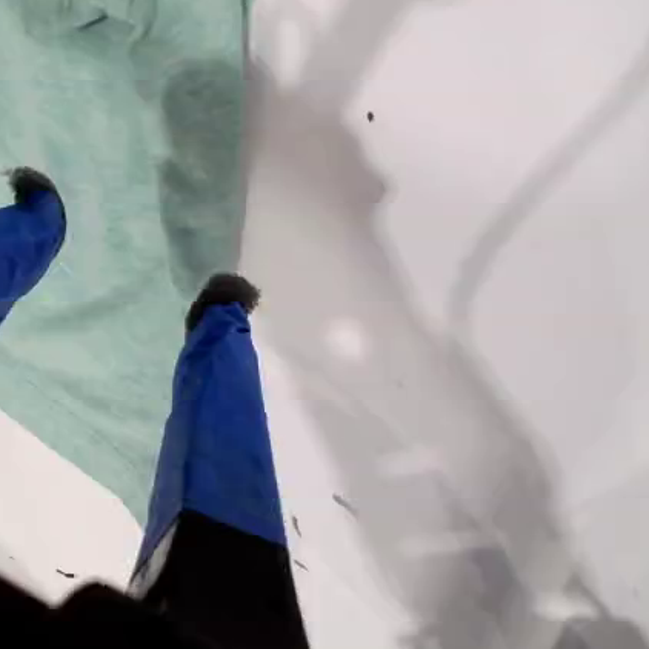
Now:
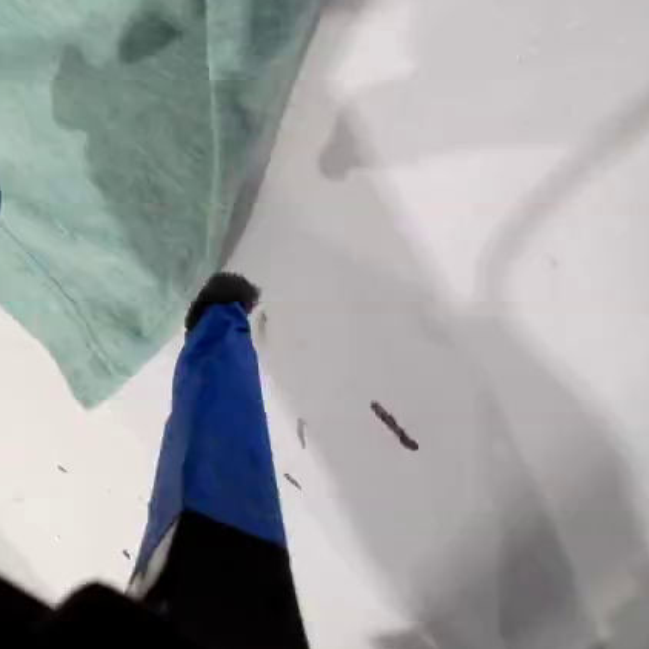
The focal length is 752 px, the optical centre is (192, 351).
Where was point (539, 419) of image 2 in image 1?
[417, 433]
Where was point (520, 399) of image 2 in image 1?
[402, 422]
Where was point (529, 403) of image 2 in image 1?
[408, 423]
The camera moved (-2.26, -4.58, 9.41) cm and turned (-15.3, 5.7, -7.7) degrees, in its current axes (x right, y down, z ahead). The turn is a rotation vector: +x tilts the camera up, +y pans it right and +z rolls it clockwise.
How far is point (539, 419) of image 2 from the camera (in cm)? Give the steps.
Match in image 1: (417, 433)
Lens distortion: small
With the camera's turn undone = (417, 433) rotated by (15.3, -5.7, 7.7) degrees = (339, 256)
Disparity in x = 339 − 539 = -200 px
Pixels from centre = 339 − 192 = 147 px
Depth = (focal length × move right − pixels from centre × move ahead) / disparity = (752 × (-2.26) − 147 × 9.41) / (-200) = (-1699.52 − 1383.27) / (-200) = -3082.79 / (-200) = 15.4 cm
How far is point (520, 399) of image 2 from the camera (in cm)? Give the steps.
Match in image 1: (402, 422)
Lens distortion: small
With the camera's turn undone = (402, 422) rotated by (15.3, -5.7, 7.7) degrees = (326, 243)
Disparity in x = 326 − 520 = -194 px
Pixels from centre = 326 − 192 = 134 px
Depth = (focal length × move right − pixels from centre × move ahead) / disparity = (752 × (-2.26) − 134 × 9.41) / (-194) = (-1699.52 − 1260.94) / (-194) = -2960.46 / (-194) = 15.3 cm
